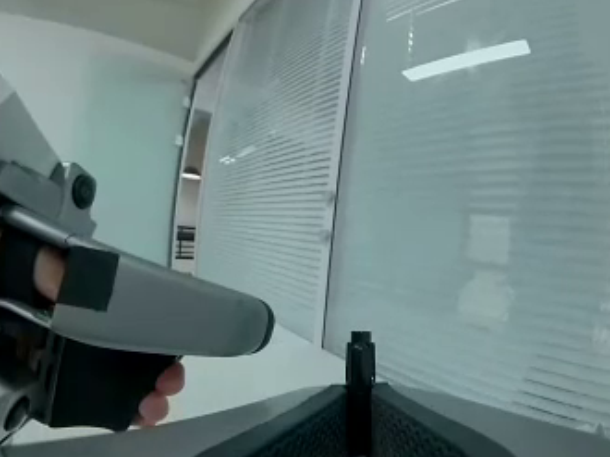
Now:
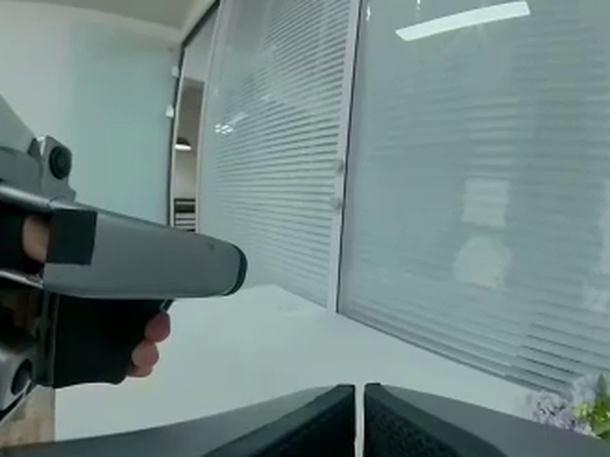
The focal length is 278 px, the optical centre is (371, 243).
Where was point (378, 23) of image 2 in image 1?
[373, 63]
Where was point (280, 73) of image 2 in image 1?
[283, 106]
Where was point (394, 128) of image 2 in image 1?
[390, 162]
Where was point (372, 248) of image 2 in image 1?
[365, 285]
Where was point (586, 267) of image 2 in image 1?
[590, 305]
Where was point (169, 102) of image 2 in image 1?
[178, 132]
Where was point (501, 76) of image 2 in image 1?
[497, 108]
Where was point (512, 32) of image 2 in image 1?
[512, 70]
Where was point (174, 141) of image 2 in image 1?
[182, 170]
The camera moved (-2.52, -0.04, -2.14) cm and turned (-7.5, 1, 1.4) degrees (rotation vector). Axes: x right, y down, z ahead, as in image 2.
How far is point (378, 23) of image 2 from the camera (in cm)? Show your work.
Same point in image 1: (373, 63)
Lens distortion: too large to triangulate
Depth by eye: about 58.3 cm
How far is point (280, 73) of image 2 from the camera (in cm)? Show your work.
Same point in image 1: (283, 106)
Lens distortion: too large to triangulate
Depth by eye: about 84.0 cm
